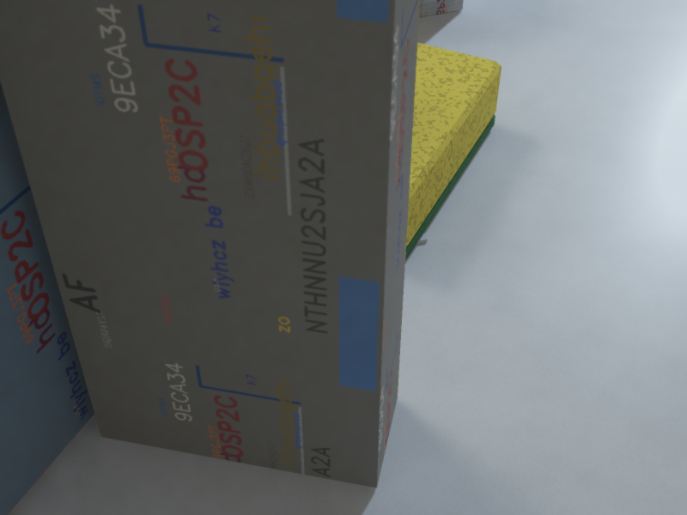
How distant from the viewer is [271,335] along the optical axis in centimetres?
25.8

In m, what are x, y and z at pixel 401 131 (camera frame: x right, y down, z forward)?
(0.014, -0.030, 0.225)

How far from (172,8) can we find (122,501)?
6.39 inches

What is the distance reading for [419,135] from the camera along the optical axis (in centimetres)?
37.7

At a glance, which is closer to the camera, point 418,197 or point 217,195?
point 217,195

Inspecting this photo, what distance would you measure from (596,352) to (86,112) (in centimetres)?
20.2

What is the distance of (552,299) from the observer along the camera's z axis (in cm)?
35.7

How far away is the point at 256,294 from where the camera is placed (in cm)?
24.8

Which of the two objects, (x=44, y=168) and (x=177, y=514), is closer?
(x=44, y=168)

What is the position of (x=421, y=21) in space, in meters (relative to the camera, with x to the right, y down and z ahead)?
(0.042, -0.128, 0.516)

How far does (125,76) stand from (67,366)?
116 mm

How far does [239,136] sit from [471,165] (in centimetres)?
22.0

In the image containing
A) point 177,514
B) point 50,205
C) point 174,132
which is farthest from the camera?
point 177,514

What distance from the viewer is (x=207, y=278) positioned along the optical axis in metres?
0.25

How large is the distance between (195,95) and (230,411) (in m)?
0.11

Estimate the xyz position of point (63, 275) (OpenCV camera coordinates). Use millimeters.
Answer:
(-77, 5, 260)

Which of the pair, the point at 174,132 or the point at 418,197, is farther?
the point at 418,197

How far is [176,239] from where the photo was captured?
24.1 cm

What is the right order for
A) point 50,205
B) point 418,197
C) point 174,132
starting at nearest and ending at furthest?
point 174,132 → point 50,205 → point 418,197

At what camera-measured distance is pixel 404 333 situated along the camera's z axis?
0.34 meters

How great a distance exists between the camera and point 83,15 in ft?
0.66

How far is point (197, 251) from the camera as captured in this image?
0.795 ft

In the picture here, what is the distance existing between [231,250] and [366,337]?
0.140ft
